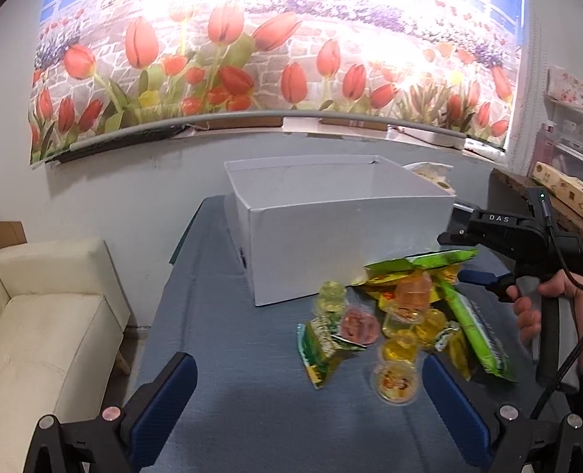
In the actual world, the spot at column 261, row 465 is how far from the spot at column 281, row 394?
Looks like 70 millimeters.
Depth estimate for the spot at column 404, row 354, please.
It's 232 millimeters away.
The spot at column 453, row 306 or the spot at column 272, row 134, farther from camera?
The spot at column 272, row 134 is the more distant one.
